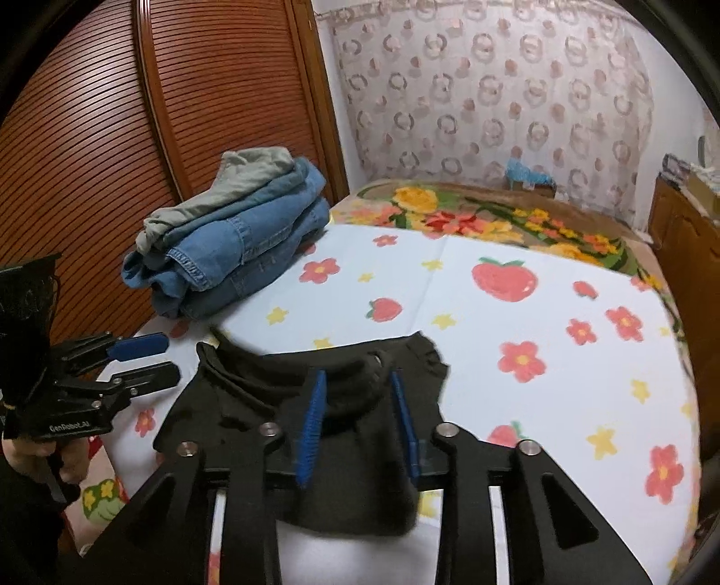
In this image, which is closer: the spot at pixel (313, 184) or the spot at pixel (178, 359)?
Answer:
The spot at pixel (178, 359)
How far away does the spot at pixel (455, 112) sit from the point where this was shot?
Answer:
Approx. 1477 mm
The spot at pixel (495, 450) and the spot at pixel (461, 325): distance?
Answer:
Approx. 164 mm
